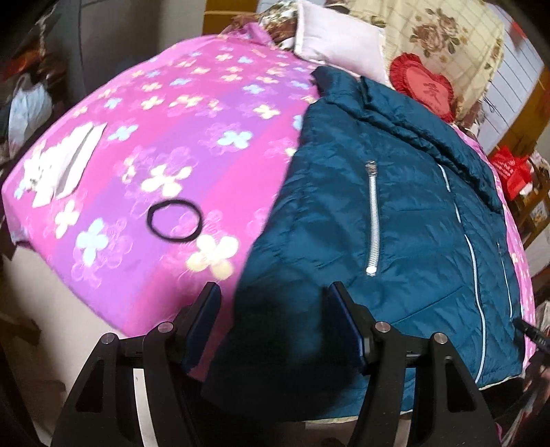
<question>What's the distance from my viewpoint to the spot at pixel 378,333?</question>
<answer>Roughly 2.7 in from the viewpoint.</answer>
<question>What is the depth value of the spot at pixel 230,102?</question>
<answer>It's roughly 10.7 in from the lens.</answer>
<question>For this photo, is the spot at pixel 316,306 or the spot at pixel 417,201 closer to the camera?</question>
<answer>Looks like the spot at pixel 316,306.</answer>
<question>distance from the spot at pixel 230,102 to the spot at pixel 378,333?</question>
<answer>12.9 in</answer>
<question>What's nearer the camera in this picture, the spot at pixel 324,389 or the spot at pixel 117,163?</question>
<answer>The closer one is the spot at pixel 324,389.</answer>
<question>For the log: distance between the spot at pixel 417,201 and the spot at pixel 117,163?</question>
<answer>approx 13.3 in</answer>
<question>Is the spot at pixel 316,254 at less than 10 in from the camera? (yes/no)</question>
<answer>Yes.</answer>
